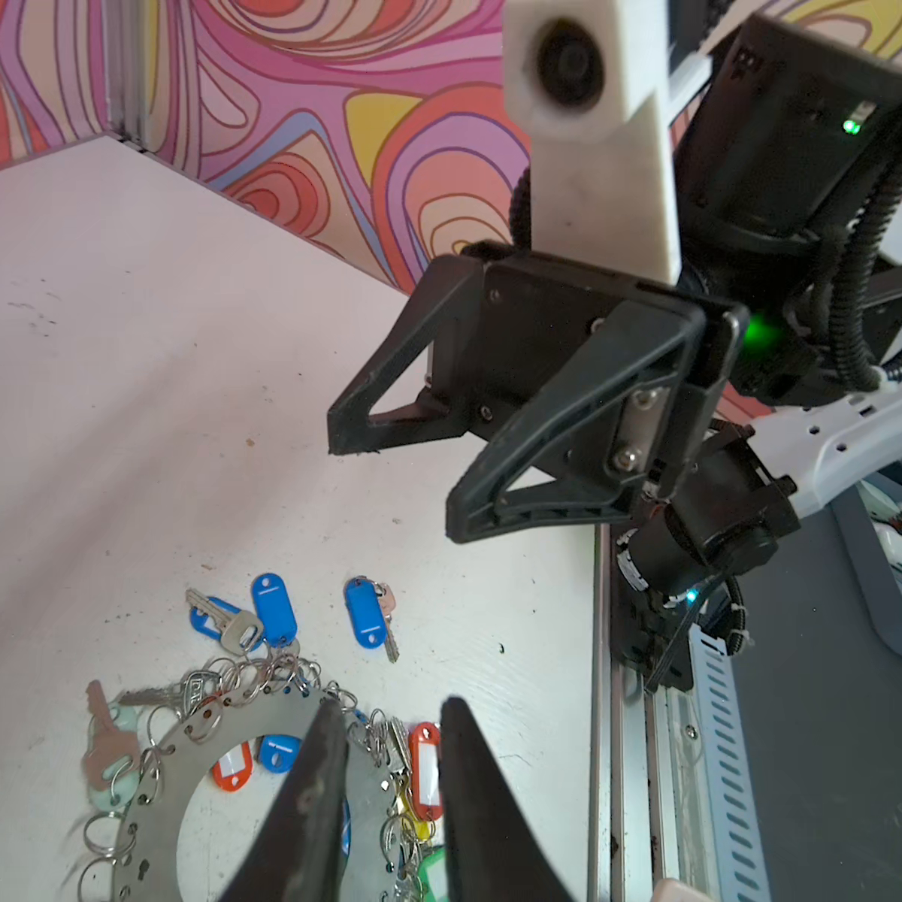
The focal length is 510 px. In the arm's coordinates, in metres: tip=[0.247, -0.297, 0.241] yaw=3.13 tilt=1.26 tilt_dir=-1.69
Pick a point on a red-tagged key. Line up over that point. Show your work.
Red-tagged key: pixel (422, 737)
Where the gripper would land: (242, 885)
Offset right in the image ≈ 0.098 m
Offset up in the image ≈ 0.069 m
Image right, in the arm's axes = (cos(yaw), sin(yaw)) = (cos(3.13), sin(3.13)) = (-1.000, 0.012)
Image up, in the arm's axes = (-sin(yaw), cos(yaw)) = (-0.012, -1.000)
Move = offset right × image right + offset up × image up = 0.098 × (-1.000, 0.012) + 0.069 × (-0.012, -1.000) = (-0.099, -0.068) m
Goal = tip + move = (0.247, -0.297) + (-0.099, -0.068) = (0.148, -0.365) m
Distance to move = √((-0.099)² + (-0.068)²) = 0.120 m
Lined up before moving (within 0.02 m)? 0.120 ≥ 0.02, so no
